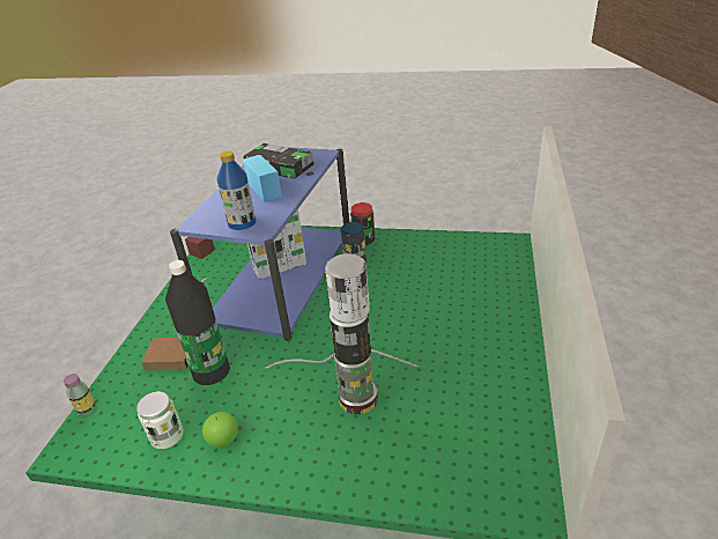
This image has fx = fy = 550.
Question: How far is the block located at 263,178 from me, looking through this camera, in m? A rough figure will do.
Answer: Estimated at 1.3 metres.

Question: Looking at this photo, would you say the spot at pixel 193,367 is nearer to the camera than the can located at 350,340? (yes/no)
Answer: no

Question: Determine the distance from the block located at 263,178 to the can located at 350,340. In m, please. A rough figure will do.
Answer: About 0.5 metres, straight-line.

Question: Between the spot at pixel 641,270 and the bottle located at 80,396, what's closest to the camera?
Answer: The bottle located at 80,396 is the nearer one.

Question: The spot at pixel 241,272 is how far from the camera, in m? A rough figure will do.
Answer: About 1.6 metres.

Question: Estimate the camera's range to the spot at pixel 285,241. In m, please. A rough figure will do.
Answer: 1.5 metres.

